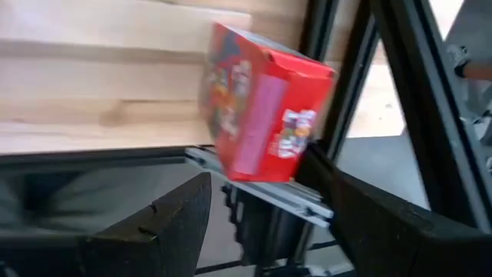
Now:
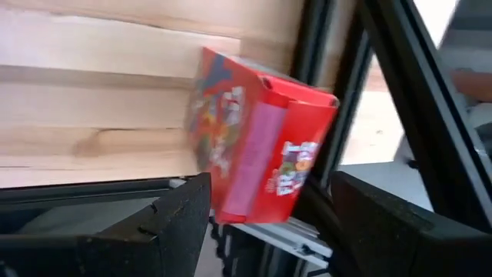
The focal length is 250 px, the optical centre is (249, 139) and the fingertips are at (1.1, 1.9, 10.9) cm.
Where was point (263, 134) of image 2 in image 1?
[266, 103]
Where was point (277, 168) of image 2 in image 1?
[279, 133]
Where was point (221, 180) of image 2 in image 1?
[231, 144]
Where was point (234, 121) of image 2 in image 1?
[241, 92]
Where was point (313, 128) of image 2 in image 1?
[312, 98]
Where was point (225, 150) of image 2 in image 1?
[234, 118]
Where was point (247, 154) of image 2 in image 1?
[252, 122]
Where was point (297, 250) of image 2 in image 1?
[300, 211]
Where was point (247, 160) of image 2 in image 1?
[252, 127]
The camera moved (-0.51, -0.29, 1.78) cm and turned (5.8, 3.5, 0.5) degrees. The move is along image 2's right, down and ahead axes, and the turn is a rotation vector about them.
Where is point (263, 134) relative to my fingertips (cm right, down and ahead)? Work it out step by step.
In image 1: (266, 103)
Lens distortion: small
Corrected for the turn = (266, 103) rotated by (-5.8, -3.5, -0.5) degrees = (250, 129)
Disparity in x = 250 - 263 = -13 px
Pixels from centre = 250 - 249 = 1 px
Depth = (focal length · move right - pixels from centre · move ahead) / disparity = (250 · (-0.51) - 1 · 1.78) / (-13) = (-127.5 - 1.78) / (-13) = -129.28 / (-13) = 9.9 cm
Right of the camera = (x - centre x) · depth / focal length = (263 - 249) · 9.9 / 250 = 0.6 cm
Down from the camera = (y - centre y) · depth / focal length = (134 - 139) · 9.9 / 250 = -0.2 cm
Offset = (right, down, depth) - fingertips = (0.6, -0.2, 9.9) - (1.1, 1.9, 10.9) = (-0.5, -2.1, -1.0) cm
If I closed now, would that point be between the fingertips? no
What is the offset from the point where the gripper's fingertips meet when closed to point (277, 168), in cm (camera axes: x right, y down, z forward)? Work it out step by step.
In image 1: (279, 133)
Lens distortion: small
Corrected for the turn = (279, 133) rotated by (-5.8, -3.5, -0.5) degrees = (264, 158)
Disparity in x = 264 - 277 = -13 px
Pixels from centre = 264 - 249 = 15 px
Depth = (focal length · move right - pixels from centre · move ahead) / disparity = (250 · (-0.51) - 15 · 1.78) / (-13) = (-127.5 - 26.7) / (-13) = -154.2 / (-13) = 11.9 cm
Right of the camera = (x - centre x) · depth / focal length = (277 - 249) · 11.9 / 250 = 1.3 cm
Down from the camera = (y - centre y) · depth / focal length = (168 - 139) · 11.9 / 250 = 1.4 cm
Offset = (right, down, depth) - fingertips = (1.3, 1.4, 11.9) - (1.1, 1.9, 10.9) = (0.2, -0.5, 1.0) cm
If I closed now, would that point be between the fingertips? maybe
